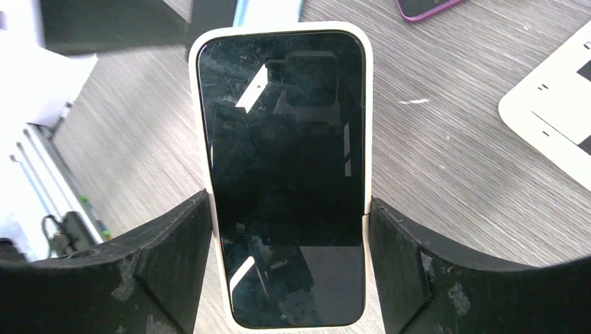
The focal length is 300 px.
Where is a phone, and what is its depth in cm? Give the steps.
Position in the image: (281, 80)
Endpoints: (204, 181), (370, 172)
Size in the image = sqrt((370 - 204)^2 + (181 - 172)^2) = 166 px
Actual size: about 7.4 cm
Distance from the camera = focal length * actual size / size in the image = 300 * 7.4 / 166 = 13.4 cm
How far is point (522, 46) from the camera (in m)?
0.23
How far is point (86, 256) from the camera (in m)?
0.07
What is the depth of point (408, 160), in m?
0.26
